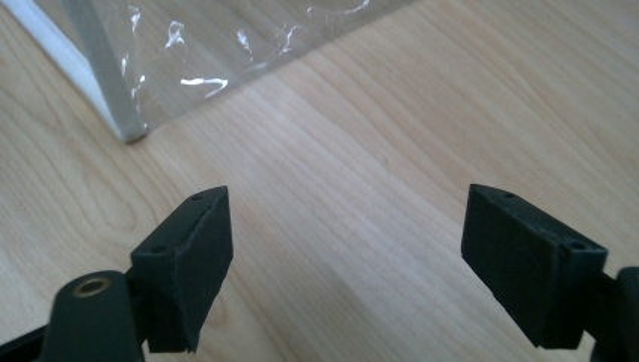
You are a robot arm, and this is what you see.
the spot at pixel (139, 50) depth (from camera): 16.0 cm
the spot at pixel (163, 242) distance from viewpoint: 6.7 cm
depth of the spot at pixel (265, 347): 11.9 cm
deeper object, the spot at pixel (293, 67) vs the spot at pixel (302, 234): the spot at pixel (293, 67)
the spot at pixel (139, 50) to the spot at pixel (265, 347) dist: 14.9 cm
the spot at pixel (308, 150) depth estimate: 15.8 cm
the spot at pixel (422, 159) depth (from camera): 17.1 cm
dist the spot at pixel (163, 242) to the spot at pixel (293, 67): 13.5 cm
